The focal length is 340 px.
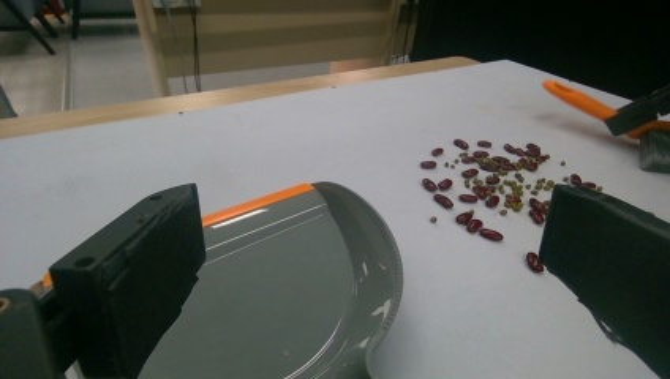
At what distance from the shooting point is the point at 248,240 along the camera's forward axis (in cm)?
21.6

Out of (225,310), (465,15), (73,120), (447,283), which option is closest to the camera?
(225,310)

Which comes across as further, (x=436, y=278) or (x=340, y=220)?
(x=340, y=220)

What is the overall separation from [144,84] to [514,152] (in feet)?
7.89

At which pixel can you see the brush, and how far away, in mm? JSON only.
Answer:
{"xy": [582, 98], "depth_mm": 398}

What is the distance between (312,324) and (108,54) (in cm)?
326.8

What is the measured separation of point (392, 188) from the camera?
0.28 meters

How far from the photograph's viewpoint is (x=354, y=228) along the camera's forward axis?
0.724 feet

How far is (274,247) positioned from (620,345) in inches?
7.80

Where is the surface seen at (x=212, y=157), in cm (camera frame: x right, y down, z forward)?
(-10.7, -2.8, 30.2)

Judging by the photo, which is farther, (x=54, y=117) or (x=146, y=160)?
(x=54, y=117)

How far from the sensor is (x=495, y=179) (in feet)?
0.98

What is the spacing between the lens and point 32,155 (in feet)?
0.93

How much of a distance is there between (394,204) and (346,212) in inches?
2.00

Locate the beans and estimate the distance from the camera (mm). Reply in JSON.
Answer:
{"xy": [490, 185], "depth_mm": 296}

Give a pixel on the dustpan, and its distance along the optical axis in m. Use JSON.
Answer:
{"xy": [285, 285], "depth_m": 0.193}

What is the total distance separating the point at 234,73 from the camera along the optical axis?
1496mm

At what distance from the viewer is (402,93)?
46.8cm

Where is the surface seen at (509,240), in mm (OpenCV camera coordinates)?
(124, 37, 241)

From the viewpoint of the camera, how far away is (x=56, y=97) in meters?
1.97
